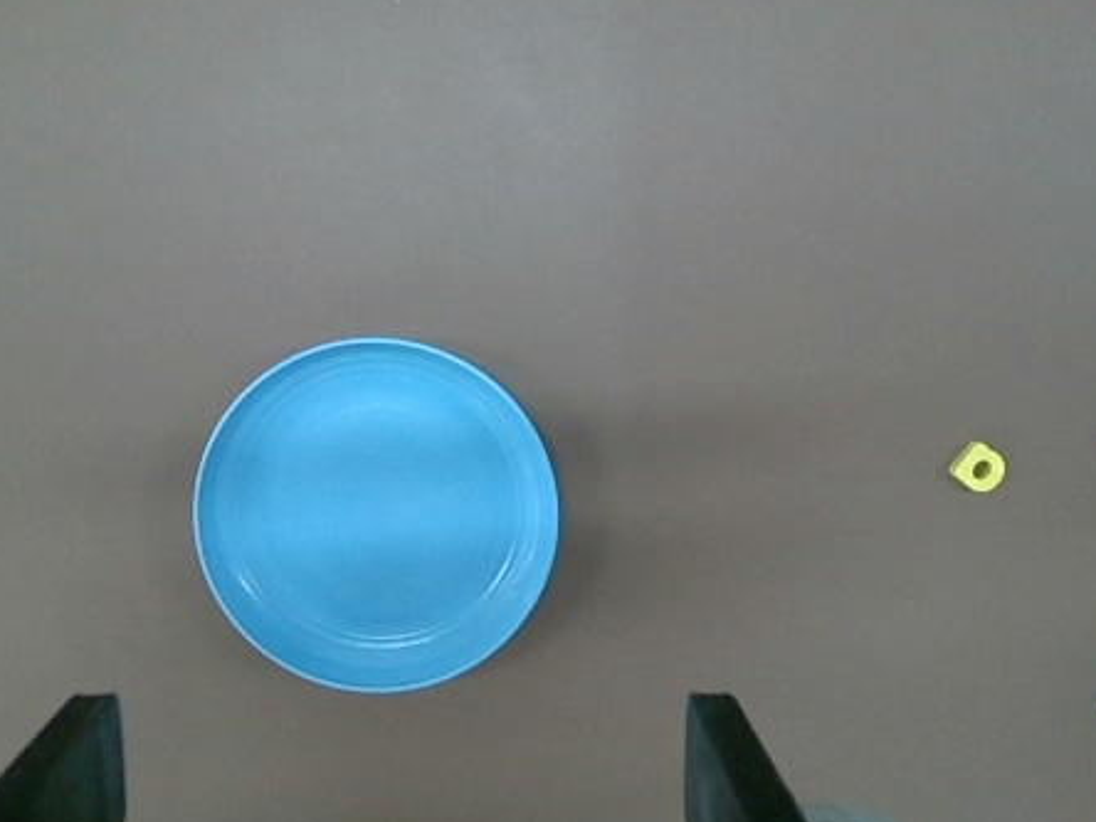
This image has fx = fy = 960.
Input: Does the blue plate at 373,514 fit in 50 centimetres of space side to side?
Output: Yep.
